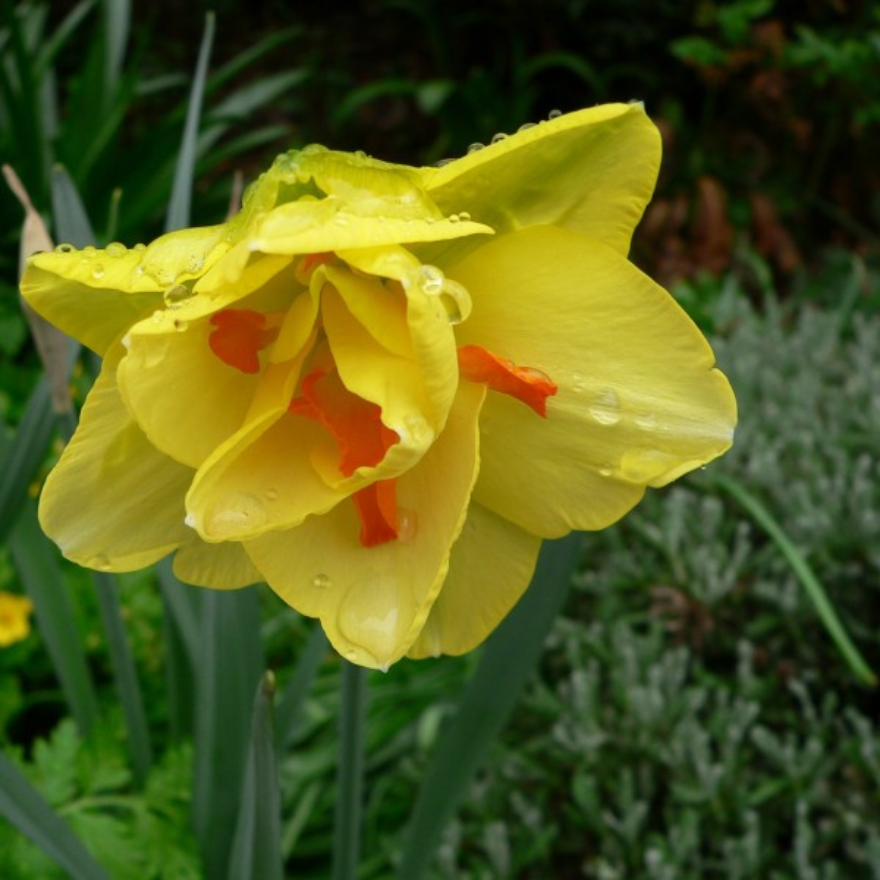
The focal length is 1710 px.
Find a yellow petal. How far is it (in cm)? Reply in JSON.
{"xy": [596, 376], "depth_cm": 20.6}
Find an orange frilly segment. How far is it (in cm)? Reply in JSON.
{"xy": [354, 446], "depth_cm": 20.7}
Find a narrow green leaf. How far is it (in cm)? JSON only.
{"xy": [3, 502], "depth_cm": 31.7}
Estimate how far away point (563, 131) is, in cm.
20.1
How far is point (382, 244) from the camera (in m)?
0.192
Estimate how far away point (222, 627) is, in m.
0.284
